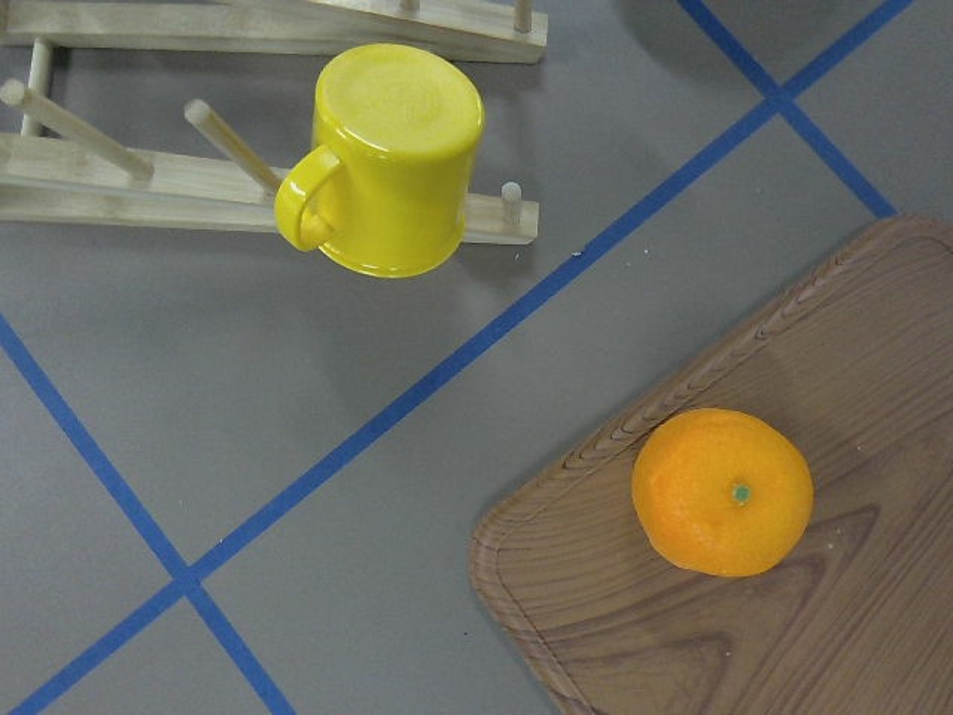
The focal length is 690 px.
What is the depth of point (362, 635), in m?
0.35
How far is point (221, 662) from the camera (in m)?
0.35
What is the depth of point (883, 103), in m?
0.36
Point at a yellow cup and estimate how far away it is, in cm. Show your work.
Location: (375, 200)
Endpoints: (351, 267), (428, 52)
Size in the image = √((428 − 351)² + (267 − 52)²) = 228 px
True size ≈ 9.2 cm
Depth = focal length × true size ÷ size in the image = 690 × 9.2 ÷ 228 = 27.8 cm
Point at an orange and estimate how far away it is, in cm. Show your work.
Location: (722, 487)
Endpoints: (632, 492), (812, 492)
Size in the image = 812 − 632 = 180 px
True size ≈ 7.4 cm
Depth = focal length × true size ÷ size in the image = 690 × 7.4 ÷ 180 = 28.4 cm
